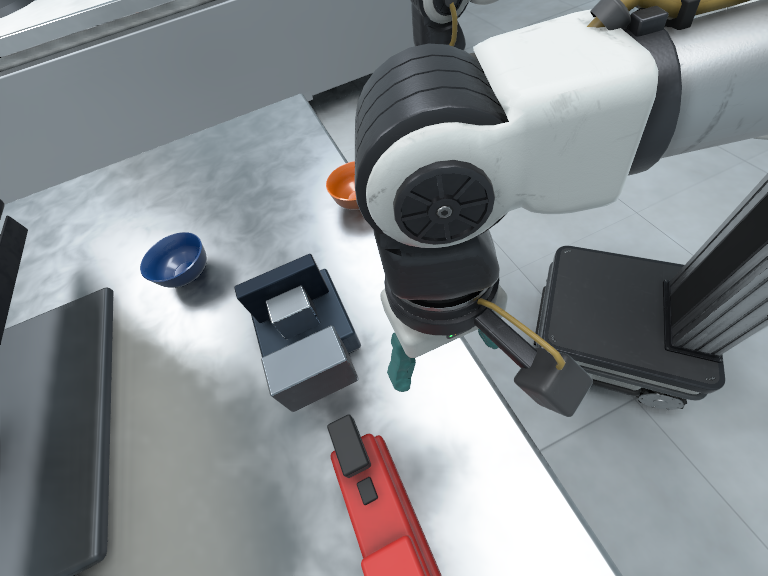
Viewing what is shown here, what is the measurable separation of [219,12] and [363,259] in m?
1.839

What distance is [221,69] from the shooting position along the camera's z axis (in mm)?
1882

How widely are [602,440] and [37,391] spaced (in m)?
1.356

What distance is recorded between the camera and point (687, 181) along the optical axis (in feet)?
5.277

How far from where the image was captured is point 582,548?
1.193 feet

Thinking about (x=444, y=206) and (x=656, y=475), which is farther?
(x=656, y=475)

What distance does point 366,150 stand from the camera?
12.2 cm

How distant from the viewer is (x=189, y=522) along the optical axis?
43.0 cm

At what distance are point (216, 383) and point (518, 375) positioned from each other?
475 mm

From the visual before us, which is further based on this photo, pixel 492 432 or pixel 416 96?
pixel 492 432

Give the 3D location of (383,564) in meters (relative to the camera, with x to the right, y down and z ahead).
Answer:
(0.000, 0.235, 0.304)

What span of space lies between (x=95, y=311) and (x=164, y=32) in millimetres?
1720

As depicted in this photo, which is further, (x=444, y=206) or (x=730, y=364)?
(x=730, y=364)

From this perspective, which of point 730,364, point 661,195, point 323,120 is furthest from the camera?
point 323,120

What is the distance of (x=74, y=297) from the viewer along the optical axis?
0.669 metres

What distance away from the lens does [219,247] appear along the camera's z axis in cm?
68.7

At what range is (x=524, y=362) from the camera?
18.6cm

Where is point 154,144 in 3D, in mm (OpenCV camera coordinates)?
(-1292, -808, 2010)

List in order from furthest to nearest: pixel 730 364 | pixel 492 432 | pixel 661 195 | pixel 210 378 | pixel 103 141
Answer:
pixel 103 141, pixel 661 195, pixel 730 364, pixel 210 378, pixel 492 432

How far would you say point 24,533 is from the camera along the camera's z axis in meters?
0.437

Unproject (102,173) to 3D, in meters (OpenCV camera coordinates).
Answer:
(-0.708, -0.288, 0.897)

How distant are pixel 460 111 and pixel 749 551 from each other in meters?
1.412

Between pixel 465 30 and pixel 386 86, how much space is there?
330.5 centimetres
